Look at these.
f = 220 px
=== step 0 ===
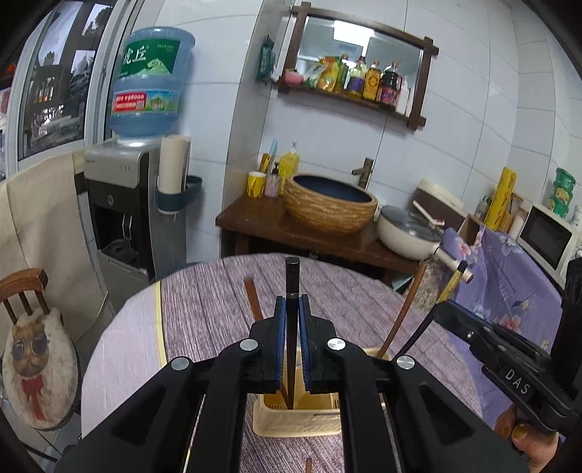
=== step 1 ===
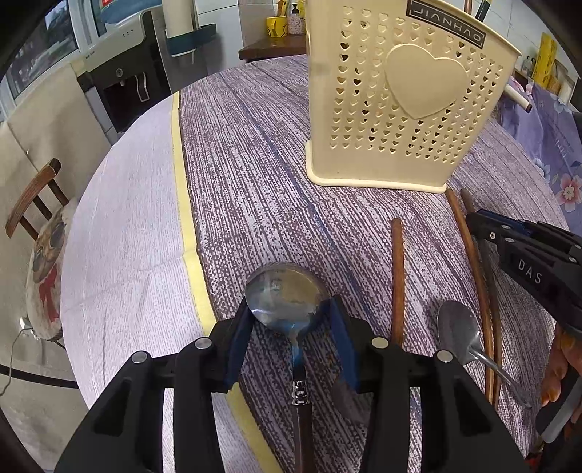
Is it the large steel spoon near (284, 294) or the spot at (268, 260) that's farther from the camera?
The spot at (268, 260).
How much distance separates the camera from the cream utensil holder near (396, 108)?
108 mm.
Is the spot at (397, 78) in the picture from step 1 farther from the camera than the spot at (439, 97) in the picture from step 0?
No.
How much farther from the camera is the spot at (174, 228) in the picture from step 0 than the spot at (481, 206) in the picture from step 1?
617 mm.
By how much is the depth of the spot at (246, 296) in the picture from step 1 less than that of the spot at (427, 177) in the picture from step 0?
898 mm.
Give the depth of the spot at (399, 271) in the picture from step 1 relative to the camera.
133 mm.
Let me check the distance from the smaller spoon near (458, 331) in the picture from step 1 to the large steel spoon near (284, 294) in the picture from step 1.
106 mm.
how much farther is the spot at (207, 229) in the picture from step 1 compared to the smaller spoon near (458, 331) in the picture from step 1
58 mm.
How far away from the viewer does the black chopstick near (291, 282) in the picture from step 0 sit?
117 mm.
